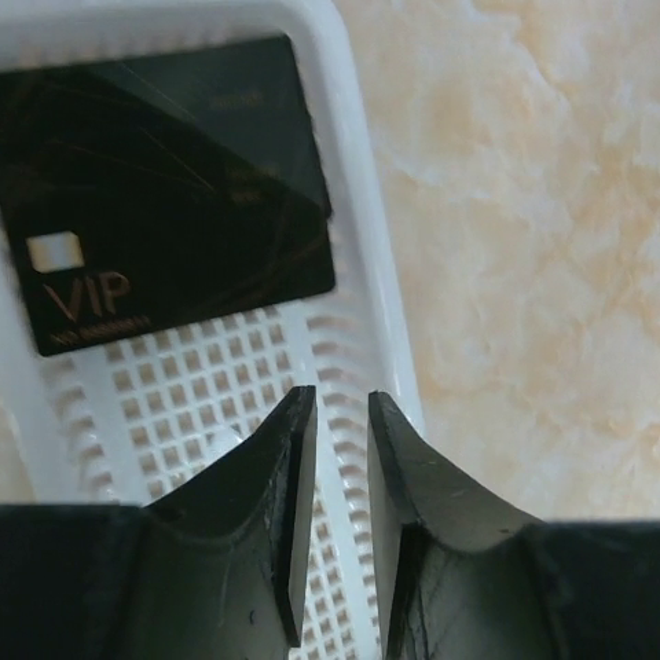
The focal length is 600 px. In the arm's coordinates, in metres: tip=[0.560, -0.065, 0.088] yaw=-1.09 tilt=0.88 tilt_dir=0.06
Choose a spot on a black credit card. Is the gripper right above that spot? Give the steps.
Black credit card: at (150, 151)
Where the gripper would land: (260, 373)
Error right in the image ~ -0.038 m
Error up in the image ~ 0.065 m
Image right, in the arm's axes = (cos(yaw), sin(yaw)) = (cos(-1.09), sin(-1.09)) = (0.462, -0.887)
Image up, in the arm's axes = (-sin(yaw), cos(yaw)) = (0.887, 0.462)
Move = error right * image right + error up * image up = -0.038 * (0.462, -0.887) + 0.065 * (0.887, 0.462) = (0.040, 0.064) m
Goal = tip + move = (0.560, -0.065) + (0.040, 0.064) = (0.600, -0.001) m
Length of the move = sqrt(0.040**2 + 0.064**2) = 0.075 m
Lined up (within 0.02 m)? 0.075 >= 0.02, so no
